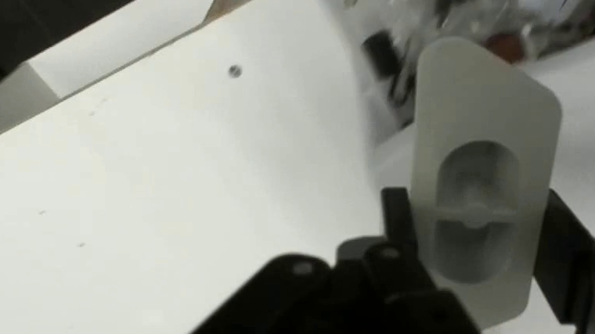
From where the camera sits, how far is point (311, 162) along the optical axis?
40.6cm

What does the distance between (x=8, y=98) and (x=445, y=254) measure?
1.930ft

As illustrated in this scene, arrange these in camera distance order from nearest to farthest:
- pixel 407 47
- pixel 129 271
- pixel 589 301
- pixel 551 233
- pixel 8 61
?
pixel 589 301, pixel 551 233, pixel 407 47, pixel 129 271, pixel 8 61

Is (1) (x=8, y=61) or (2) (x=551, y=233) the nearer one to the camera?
(2) (x=551, y=233)

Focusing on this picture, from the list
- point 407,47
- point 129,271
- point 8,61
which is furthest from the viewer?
point 8,61

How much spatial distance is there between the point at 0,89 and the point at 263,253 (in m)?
0.360

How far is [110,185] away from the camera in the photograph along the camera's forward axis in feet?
1.383

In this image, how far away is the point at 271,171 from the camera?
41.1cm

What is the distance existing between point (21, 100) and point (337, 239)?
0.402m

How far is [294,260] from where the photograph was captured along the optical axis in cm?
11.8

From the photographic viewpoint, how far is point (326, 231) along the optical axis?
1.432 ft

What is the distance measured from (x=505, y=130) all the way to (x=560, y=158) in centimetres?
7.1

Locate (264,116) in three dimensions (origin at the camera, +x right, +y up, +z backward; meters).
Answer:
(-0.021, 0.034, -0.389)

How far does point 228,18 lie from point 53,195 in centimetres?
18.3

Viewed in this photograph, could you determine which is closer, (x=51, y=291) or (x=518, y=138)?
(x=518, y=138)

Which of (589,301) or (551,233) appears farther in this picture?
(551,233)

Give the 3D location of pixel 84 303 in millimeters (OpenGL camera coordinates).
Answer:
(-168, -109, -478)

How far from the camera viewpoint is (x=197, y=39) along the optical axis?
1.201 ft

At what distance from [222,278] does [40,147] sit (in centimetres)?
15.9

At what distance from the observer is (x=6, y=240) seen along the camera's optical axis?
17.69 inches

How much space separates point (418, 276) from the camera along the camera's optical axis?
0.113 meters

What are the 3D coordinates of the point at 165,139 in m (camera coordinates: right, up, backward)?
(-0.087, 0.018, -0.401)

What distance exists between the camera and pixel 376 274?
115 mm
